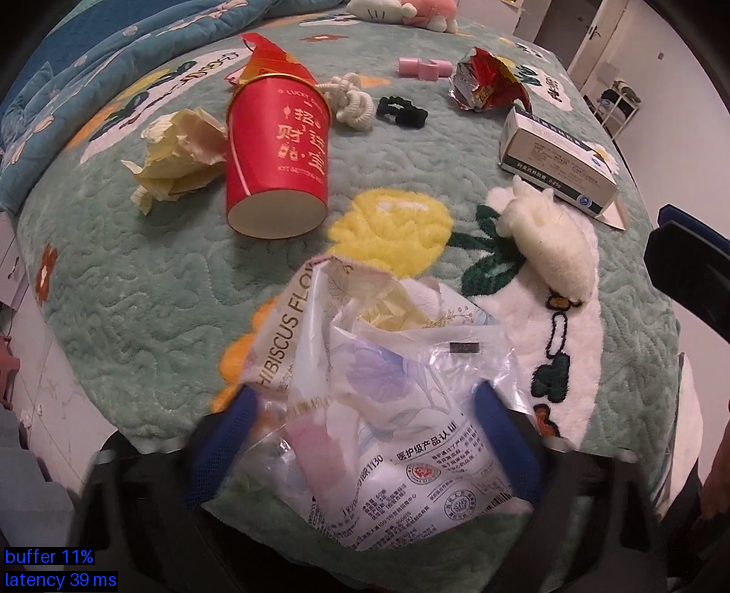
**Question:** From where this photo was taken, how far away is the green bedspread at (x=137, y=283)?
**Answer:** The green bedspread at (x=137, y=283) sits about 5.6 inches away.

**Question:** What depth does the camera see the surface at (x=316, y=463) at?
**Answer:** The surface at (x=316, y=463) sits about 3.3 inches away.

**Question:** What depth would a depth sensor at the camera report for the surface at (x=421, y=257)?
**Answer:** Somewhere near 6.0 inches.

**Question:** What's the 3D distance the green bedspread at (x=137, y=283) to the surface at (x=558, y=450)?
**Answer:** roughly 9.1 inches

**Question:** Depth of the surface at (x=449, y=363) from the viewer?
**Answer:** It's 4.3 inches away.

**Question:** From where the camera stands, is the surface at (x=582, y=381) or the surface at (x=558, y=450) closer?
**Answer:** The surface at (x=558, y=450) is closer.

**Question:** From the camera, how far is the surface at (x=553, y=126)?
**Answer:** Looks like 6.7 inches.

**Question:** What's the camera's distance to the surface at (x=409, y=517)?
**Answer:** I'd estimate 3.7 inches.

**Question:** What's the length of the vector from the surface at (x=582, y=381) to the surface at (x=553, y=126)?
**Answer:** Approximately 8.7 inches.

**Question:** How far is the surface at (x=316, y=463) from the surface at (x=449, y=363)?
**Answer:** About 2.5 inches, straight-line.

